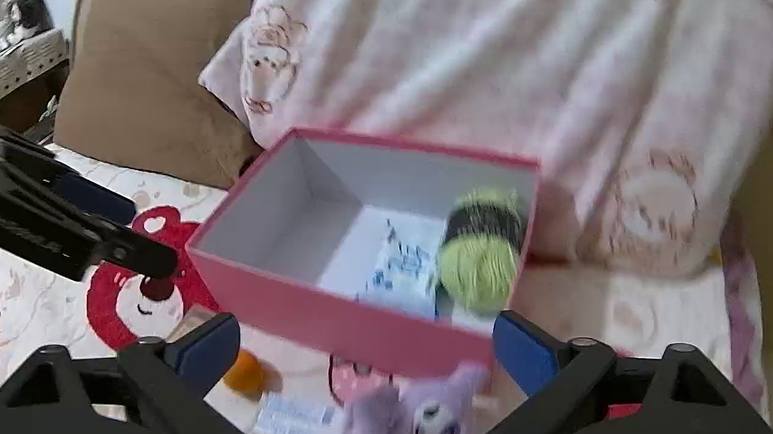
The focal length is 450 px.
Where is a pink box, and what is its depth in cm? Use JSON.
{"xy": [322, 312], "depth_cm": 35.5}
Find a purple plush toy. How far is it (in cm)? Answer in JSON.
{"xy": [419, 409], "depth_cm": 31.5}
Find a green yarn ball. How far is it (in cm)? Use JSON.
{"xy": [480, 252], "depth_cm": 39.0}
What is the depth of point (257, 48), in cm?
52.6
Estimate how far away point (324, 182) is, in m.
0.555
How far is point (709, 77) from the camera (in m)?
0.314
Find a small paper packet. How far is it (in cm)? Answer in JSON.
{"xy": [292, 418], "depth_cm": 35.0}
